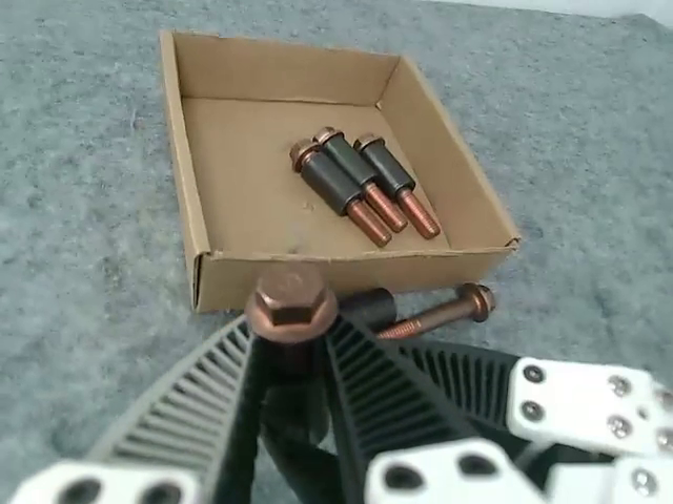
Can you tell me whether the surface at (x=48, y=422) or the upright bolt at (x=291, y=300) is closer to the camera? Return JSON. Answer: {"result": "upright bolt at (x=291, y=300)"}
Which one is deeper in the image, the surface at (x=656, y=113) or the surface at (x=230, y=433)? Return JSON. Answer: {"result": "surface at (x=656, y=113)"}
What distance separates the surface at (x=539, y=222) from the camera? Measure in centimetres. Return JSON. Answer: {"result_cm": 30.8}
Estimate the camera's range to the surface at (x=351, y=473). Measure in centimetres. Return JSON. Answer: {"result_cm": 8.2}
